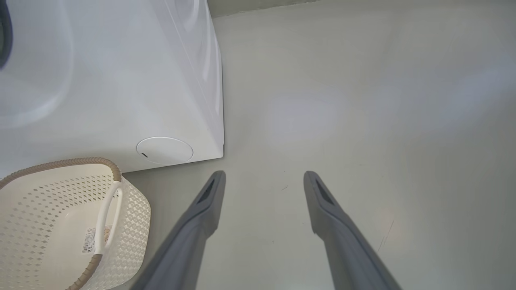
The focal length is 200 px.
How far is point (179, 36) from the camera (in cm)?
26.6
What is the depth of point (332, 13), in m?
0.774
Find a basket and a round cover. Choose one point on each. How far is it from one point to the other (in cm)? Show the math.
Basket: at (40, 201), depth ≈ 40.1 cm
Round cover: at (164, 150), depth ≈ 41.5 cm
Offset in the image plane ≈ 29.7 cm
Depth offset = 41.5 − 40.1 = 1.4 cm
Straight-line distance = √(offset in the image plane² + depth offset²) = √(29.7² + 1.4²) = 29.7 cm
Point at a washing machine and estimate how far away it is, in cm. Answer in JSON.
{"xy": [100, 80], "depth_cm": 25.6}
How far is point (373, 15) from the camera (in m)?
0.742
